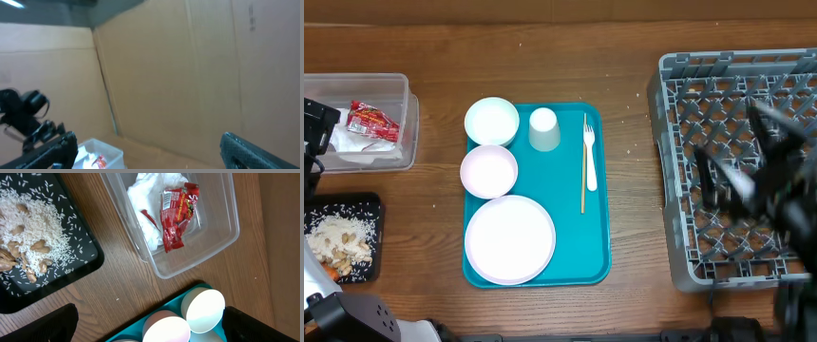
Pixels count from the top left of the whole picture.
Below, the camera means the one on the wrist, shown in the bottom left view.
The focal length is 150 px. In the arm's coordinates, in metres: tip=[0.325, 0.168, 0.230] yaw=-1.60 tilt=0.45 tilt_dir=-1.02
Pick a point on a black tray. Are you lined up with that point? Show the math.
Black tray: pixel (89, 262)
Going straight down, the gripper lands at: (106, 250)
Error right in the image ~ -0.035 m
Error up in the image ~ -0.021 m
Image right, in the arm's axes = (cos(yaw), sin(yaw)) = (cos(-1.60), sin(-1.60)) = (-0.029, -1.000)
Image up, in the arm's axes = (-sin(yaw), cos(yaw)) = (1.000, -0.029)
Move = error right * image right + error up * image up = -0.035 * (-0.029, -1.000) + (-0.021) * (1.000, -0.029) = (-0.020, 0.036) m
Goal = tip + move = (0.325, 0.168) + (-0.020, 0.036) = (0.305, 0.204) m
Length of the move = sqrt((-0.020)**2 + 0.036**2) = 0.041 m
Lined up (within 0.02 m)? 0.041 >= 0.02, so no
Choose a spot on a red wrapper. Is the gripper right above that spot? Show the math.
Red wrapper: pixel (176, 213)
Going straight down, the gripper lands at: (106, 250)
Error right in the image ~ 0.129 m
Error up in the image ~ 0.076 m
Image right, in the arm's axes = (cos(yaw), sin(yaw)) = (cos(-1.60), sin(-1.60)) = (-0.029, -1.000)
Image up, in the arm's axes = (-sin(yaw), cos(yaw)) = (1.000, -0.029)
Move = error right * image right + error up * image up = 0.129 * (-0.029, -1.000) + 0.076 * (1.000, -0.029) = (0.072, -0.131) m
Goal = tip + move = (0.325, 0.168) + (0.072, -0.131) = (0.397, 0.037) m
Length of the move = sqrt(0.072**2 + (-0.131)**2) = 0.149 m
Lined up (within 0.02 m)? 0.149 >= 0.02, so no
